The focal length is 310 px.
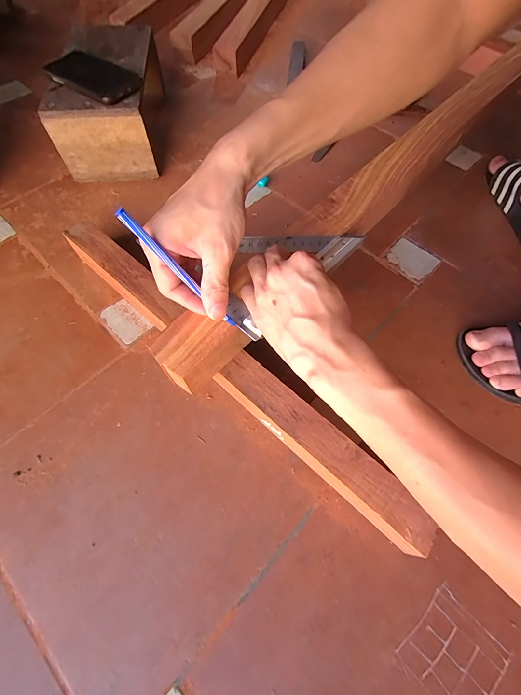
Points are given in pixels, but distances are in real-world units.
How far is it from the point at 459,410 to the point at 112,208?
2.020 feet

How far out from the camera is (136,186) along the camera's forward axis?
555mm

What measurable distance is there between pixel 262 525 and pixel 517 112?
1.029 meters

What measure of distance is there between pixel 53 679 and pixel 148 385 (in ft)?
0.911

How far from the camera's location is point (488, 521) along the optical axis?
17.1cm

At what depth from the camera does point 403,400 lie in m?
0.208

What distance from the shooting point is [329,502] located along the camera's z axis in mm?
336

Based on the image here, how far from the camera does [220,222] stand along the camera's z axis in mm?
242

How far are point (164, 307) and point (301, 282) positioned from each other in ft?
0.661

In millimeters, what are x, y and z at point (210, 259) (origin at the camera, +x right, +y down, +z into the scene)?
(-42, -73, 253)

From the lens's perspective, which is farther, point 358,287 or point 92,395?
point 358,287

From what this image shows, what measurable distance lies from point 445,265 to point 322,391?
15.31 inches

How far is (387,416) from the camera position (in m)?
0.210

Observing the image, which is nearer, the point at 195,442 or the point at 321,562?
the point at 321,562

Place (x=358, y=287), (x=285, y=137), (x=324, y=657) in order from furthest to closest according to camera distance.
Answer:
1. (x=358, y=287)
2. (x=324, y=657)
3. (x=285, y=137)

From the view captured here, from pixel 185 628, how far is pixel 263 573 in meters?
0.085

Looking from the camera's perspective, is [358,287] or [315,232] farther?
[358,287]

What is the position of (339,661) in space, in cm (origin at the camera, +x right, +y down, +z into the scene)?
(7.3, 28.7, 28.0)

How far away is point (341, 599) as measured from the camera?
0.981 ft

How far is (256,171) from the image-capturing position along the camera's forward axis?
25.7 cm

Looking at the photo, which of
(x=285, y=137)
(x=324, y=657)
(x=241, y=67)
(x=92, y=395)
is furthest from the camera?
(x=241, y=67)

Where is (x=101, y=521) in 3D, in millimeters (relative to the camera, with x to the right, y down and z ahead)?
(-169, 184, 325)

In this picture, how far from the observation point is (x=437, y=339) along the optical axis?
1.397ft
